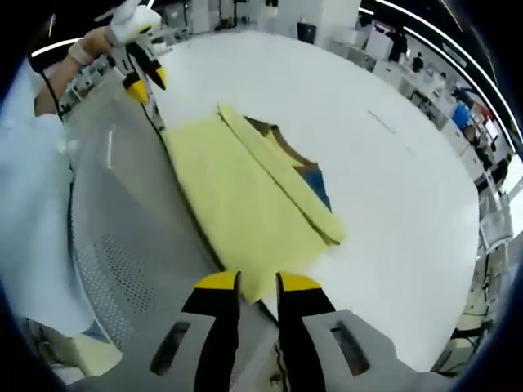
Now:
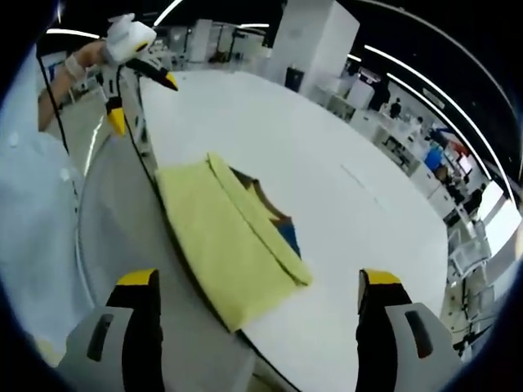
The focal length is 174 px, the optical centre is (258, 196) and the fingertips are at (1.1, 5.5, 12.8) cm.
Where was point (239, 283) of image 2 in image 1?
[260, 245]
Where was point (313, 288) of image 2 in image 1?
[348, 246]
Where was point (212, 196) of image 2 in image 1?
[226, 148]
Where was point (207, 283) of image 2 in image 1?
[225, 250]
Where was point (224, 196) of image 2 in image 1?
[239, 147]
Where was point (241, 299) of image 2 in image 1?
[263, 264]
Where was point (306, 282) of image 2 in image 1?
[339, 239]
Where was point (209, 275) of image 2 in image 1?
[226, 240]
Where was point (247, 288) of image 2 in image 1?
[270, 251]
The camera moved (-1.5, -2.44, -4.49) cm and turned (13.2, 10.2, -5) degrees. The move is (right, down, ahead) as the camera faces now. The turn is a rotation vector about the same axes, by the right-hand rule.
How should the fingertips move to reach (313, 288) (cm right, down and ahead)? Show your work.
Match in image 1: (348, 246)
Lens distortion: too large to triangulate
Depth by eye: about 27.6 cm
Right of the camera: about 10.2 cm
Down from the camera: about 17.0 cm
Offset = (right, down, depth) - fingertips = (10.2, 17.0, 27.6) - (1.1, 5.5, 12.8) = (9.1, 11.5, 14.8) cm
If I closed now, would that point be between the fingertips? no
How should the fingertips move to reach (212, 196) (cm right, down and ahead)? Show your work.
Match in image 1: (226, 148)
Lens distortion: small
With the camera's turn undone = (226, 148) rotated by (-13.2, -10.2, 5) degrees = (197, 184)
Disparity in x = 197 - 212 = -15 px
Pixels from centre = 197 - 258 = -61 px
Depth = (focal length * move right - pixels from centre * move ahead) / disparity = (174 * (-1.5) - (-61) * (-4.49)) / (-15) = (-261 - 273.89) / (-15) = -534.89 / (-15) = 35.7 cm
Right of the camera: about -9.6 cm
Down from the camera: about 0.0 cm
Offset = (right, down, depth) - fingertips = (-9.6, 0.0, 35.7) - (1.1, 5.5, 12.8) = (-10.7, -5.5, 22.9) cm
If I closed now, would that point be between the fingertips? no
